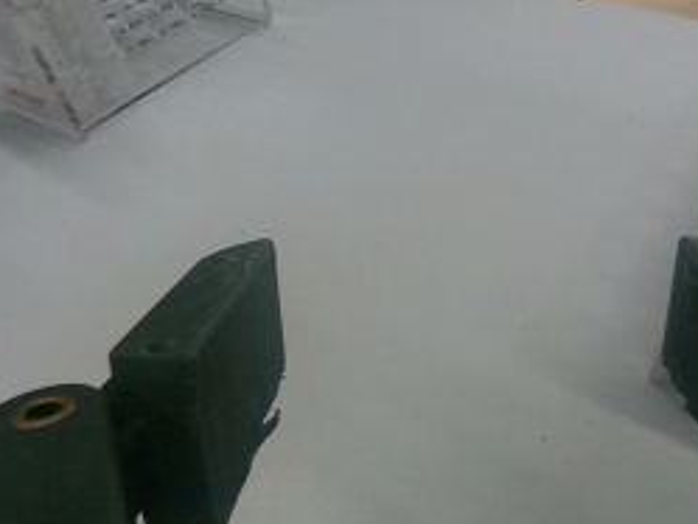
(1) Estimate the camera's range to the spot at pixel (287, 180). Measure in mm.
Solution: ~298 millimeters
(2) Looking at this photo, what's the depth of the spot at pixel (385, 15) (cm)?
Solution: ~41.2 centimeters
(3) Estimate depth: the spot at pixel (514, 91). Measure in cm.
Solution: ~32.7 centimeters
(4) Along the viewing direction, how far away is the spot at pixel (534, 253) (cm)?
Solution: ~23.9 centimeters
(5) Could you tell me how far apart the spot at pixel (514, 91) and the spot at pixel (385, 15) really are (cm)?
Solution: ~12.8 centimeters
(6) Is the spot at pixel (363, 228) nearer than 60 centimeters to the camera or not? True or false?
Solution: true
